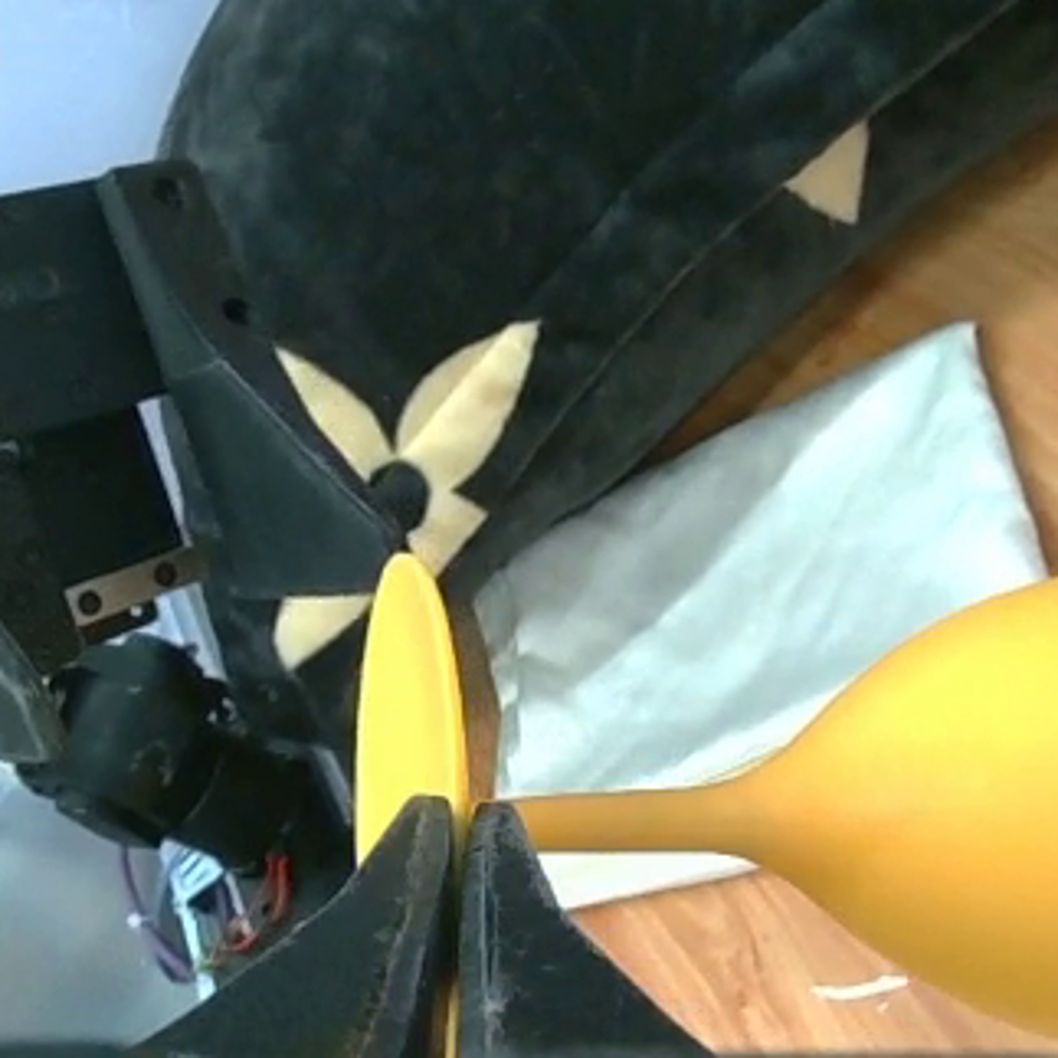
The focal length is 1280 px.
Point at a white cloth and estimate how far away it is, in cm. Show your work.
Pixel: (676, 630)
Edges: (503, 721), (1011, 455)
Apparent span = √((1011 - 503)² + (721 - 455)²) = 573 px
Actual span ≈ 23.1 cm
Distance from the camera = focal length · actual span / apparent span = 1280 · 23.1 / 573 = 51.6 cm
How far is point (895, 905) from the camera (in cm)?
16.6
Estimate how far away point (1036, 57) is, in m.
0.462
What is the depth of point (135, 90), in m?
0.747
